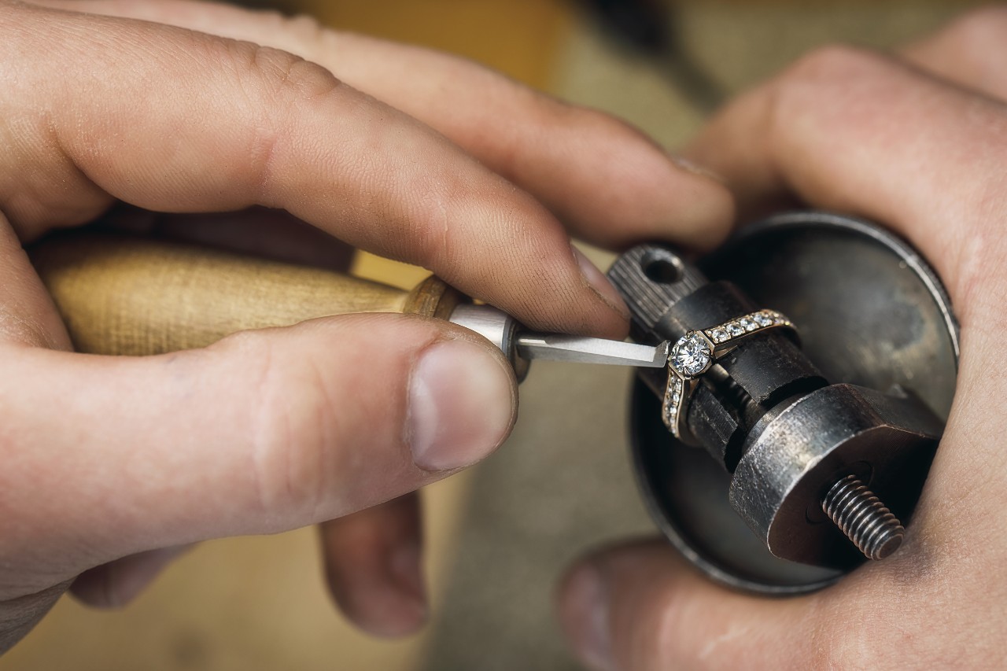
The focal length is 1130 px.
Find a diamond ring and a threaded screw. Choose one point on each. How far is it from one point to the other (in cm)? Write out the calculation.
Diamond ring: at (705, 357), depth ≈ 14.8 cm
Threaded screw: at (863, 517), depth ≈ 13.7 cm
Offset in the image plane ≈ 2.6 cm
Depth offset = 14.8 − 13.7 = 1.1 cm
Straight-line distance = √(offset in the image plane² + depth offset²) = √(2.6² + 1.1²) = 2.8 cm
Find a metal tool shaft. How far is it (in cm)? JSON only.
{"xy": [590, 351], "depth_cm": 15.3}
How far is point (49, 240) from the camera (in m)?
0.163
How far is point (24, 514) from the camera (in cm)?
13.3
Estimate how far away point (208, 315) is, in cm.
15.5
